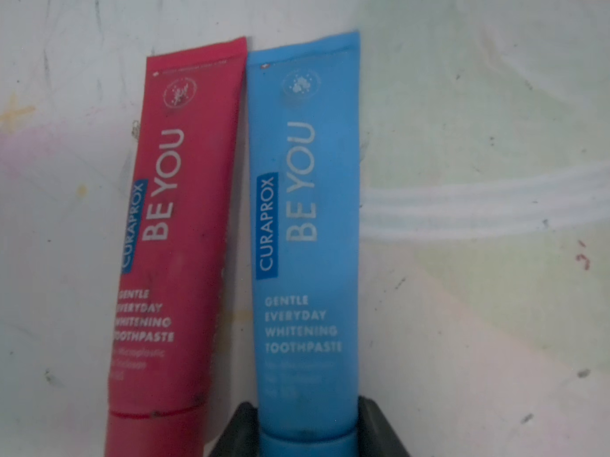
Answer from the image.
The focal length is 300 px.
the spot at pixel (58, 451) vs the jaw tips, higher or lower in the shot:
lower
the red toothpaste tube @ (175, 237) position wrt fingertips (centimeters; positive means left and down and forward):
[4.4, -4.2, 2.6]
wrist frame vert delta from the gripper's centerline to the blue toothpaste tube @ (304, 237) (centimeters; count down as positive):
-4.6
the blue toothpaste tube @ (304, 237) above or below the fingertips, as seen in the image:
above
